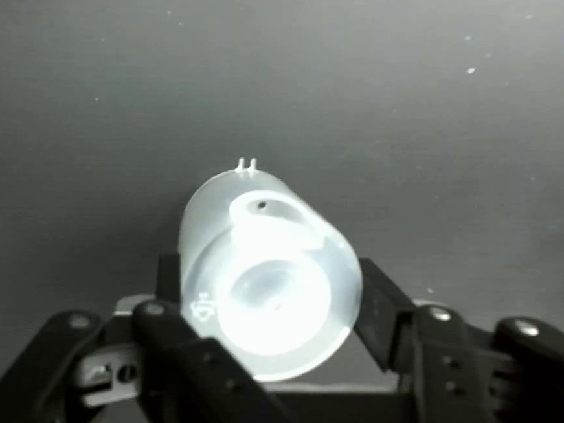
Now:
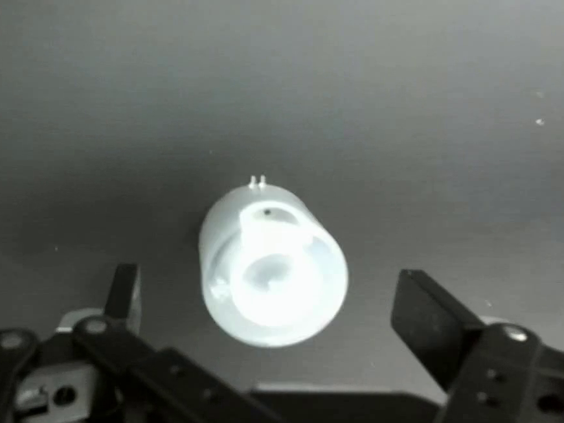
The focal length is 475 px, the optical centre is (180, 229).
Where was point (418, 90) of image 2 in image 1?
[337, 38]
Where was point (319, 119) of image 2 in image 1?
[226, 70]
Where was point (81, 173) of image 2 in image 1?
out of view
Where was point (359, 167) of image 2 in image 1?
[275, 128]
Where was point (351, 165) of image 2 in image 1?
[265, 126]
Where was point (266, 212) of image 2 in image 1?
moved
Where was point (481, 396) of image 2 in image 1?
on the gripper
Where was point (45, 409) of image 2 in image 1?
on the gripper
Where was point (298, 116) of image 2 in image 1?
[201, 66]
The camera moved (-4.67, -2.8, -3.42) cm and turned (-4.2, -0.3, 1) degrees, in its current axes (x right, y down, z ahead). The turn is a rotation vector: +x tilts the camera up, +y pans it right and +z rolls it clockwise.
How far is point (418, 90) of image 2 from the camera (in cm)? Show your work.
In image 1: (337, 38)
Lens distortion: small
With the camera's turn undone = (337, 38) rotated by (4.2, 0.3, -1) degrees = (341, -7)
Parallax in y = -7 - 90 = -97 px
Pixels from centre = -7 - 229 = -236 px
Depth = (focal length * move down - pixels from centre * move ahead) / parallax = (475 * (-2.8) - (-236) * (-3.42)) / (-97) = (-1330 - 807.12) / (-97) = -2137.12 / (-97) = 22.0 cm
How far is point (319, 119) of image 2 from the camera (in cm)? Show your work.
In image 1: (226, 70)
Lens distortion: small
With the camera's turn undone = (226, 70) rotated by (4.2, 0.3, -1) degrees = (227, 29)
Parallax in x = 227 - 319 = -92 px
Pixels from centre = 227 - 180 = 47 px
Depth = (focal length * move right - pixels from centre * move ahead) / parallax = (475 * (-4.67) - 47 * (-3.42)) / (-92) = (-2218.25 - (-160.74)) / (-92) = -2057.51 / (-92) = 22.4 cm
